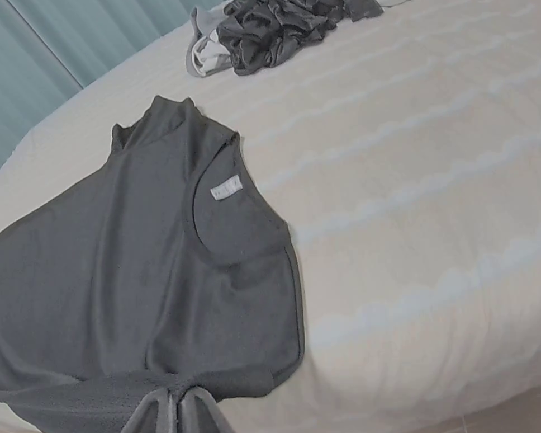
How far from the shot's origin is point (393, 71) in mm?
342

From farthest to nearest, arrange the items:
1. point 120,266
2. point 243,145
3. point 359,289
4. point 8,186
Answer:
point 8,186 > point 243,145 > point 120,266 > point 359,289

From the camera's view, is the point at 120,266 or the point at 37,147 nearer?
the point at 120,266

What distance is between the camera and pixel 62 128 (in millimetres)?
812

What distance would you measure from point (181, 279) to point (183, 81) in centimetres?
49.7

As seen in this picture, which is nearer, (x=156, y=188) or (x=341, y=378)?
(x=341, y=378)

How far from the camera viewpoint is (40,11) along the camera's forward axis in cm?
107.1

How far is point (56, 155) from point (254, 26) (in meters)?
0.612

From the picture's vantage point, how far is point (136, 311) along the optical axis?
226 millimetres

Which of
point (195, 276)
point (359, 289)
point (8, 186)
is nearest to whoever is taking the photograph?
point (359, 289)

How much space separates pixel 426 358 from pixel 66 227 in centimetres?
45.2

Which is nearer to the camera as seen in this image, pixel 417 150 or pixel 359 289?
pixel 359 289

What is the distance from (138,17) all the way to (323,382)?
5.874ft

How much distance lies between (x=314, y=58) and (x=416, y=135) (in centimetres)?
24.1

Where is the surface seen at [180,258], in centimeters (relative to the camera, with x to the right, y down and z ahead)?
(-7.8, 3.7, 24.5)

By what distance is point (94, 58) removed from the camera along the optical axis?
1.366 meters

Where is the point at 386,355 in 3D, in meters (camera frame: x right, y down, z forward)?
(0.076, 0.082, 0.170)

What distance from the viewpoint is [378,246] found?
0.684ft

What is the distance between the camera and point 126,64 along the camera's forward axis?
1101 mm

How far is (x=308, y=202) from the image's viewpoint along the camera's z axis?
0.833ft

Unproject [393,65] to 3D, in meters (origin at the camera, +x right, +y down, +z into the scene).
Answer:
(0.164, -0.186, 0.352)

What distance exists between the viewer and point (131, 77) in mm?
840

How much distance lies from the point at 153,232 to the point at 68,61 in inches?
68.42
